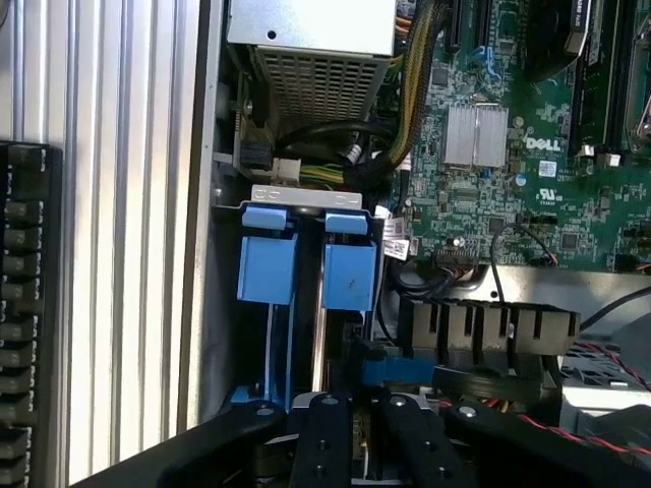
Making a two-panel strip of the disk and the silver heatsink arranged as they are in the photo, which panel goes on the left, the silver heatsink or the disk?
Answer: The disk
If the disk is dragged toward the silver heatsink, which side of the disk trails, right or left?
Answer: Left
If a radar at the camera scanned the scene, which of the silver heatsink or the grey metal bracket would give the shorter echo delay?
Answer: The grey metal bracket
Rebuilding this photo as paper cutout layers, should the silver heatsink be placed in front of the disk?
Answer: No
